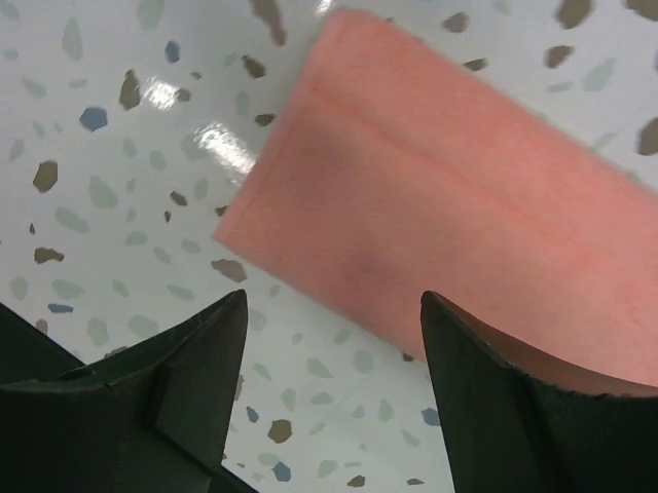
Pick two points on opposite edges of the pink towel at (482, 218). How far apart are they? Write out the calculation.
True size ~ 13.7 cm
Edge pixels: (406, 352), (540, 120)
Size in the image = sqrt((540 - 406)**2 + (352 - 120)**2) = 268 px
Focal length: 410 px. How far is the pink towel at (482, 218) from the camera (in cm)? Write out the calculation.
Distance from the camera = focal length * true size / size in the image = 410 * 13.7 / 268 = 21.0 cm
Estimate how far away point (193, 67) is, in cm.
20.1
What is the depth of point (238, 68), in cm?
19.9
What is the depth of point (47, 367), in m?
0.256
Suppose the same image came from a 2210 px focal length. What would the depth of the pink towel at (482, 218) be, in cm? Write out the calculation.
Distance from the camera = focal length * true size / size in the image = 2210 * 13.7 / 268 = 113.0 cm
